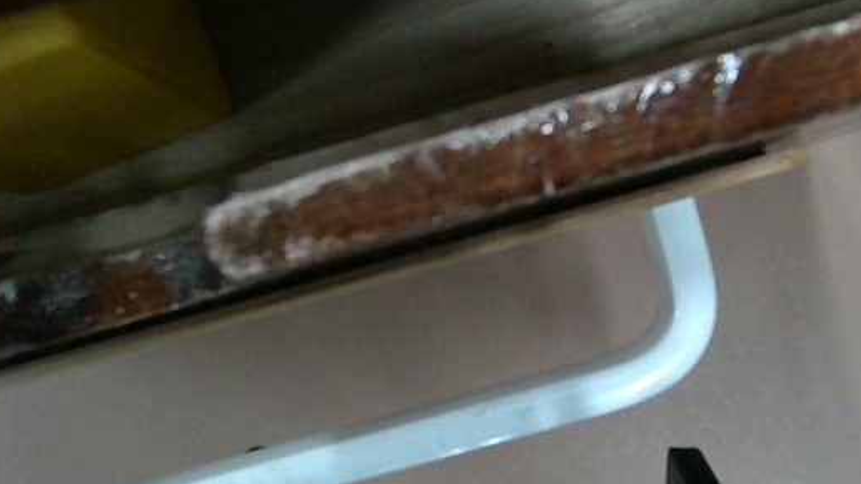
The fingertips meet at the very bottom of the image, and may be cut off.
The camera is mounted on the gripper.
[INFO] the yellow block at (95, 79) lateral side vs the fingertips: Left.
